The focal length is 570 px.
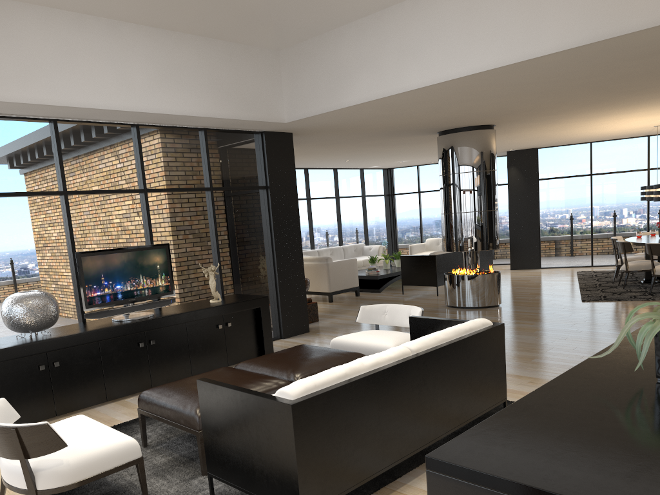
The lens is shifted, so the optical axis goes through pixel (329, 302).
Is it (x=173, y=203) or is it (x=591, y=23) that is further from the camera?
(x=173, y=203)

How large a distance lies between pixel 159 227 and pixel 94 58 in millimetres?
1870

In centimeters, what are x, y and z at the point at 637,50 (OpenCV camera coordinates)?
(252, -206, 467)

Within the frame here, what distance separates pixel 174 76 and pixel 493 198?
4956 mm

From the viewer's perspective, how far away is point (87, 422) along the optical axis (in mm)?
3537

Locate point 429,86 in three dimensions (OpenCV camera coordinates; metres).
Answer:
(0.95, -2.05, 5.42)

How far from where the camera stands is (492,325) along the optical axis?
13.1 ft

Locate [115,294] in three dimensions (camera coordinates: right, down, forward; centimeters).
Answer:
(-212, -8, 560)

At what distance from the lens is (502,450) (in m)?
1.23

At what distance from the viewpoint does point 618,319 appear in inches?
287

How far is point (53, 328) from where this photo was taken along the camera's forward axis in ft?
18.0

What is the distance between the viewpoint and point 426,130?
8.47 meters

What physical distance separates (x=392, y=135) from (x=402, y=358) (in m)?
6.11

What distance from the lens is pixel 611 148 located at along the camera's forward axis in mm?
12266

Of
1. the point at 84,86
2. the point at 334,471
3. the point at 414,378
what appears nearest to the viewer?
the point at 334,471

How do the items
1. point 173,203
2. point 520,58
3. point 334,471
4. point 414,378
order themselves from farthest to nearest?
1. point 173,203
2. point 520,58
3. point 414,378
4. point 334,471

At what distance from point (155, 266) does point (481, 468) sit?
524 centimetres

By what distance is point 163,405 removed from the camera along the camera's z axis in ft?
12.8

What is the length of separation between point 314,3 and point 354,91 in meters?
0.92

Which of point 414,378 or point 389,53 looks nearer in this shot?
point 414,378

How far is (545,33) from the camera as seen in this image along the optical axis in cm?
455

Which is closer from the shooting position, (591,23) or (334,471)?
(334,471)

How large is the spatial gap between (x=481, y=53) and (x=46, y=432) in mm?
4455
